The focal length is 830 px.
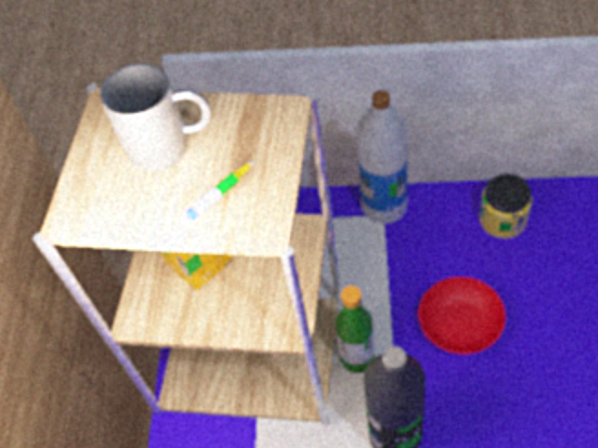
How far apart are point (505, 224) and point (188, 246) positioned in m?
0.744

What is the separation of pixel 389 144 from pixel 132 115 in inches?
22.51

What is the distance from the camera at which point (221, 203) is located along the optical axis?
96.1cm

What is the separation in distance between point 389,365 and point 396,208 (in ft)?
1.669

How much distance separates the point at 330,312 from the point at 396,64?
499 millimetres

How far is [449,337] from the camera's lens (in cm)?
142.9

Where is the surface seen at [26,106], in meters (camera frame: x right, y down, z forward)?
(-0.892, -0.387, 2.806)

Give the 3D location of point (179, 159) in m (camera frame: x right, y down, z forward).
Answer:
(-0.141, -0.077, 1.000)

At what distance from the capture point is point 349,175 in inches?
74.92

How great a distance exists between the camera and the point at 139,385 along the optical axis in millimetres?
1307

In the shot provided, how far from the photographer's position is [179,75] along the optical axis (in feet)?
5.385

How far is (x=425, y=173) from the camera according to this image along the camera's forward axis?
189.0 centimetres

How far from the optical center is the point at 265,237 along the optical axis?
92.9 cm

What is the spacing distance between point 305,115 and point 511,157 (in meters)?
0.935

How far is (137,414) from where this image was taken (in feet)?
6.912

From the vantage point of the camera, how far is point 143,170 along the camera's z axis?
99.9 cm

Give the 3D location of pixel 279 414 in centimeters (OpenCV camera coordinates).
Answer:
(-3.1, 31.5, 138.0)
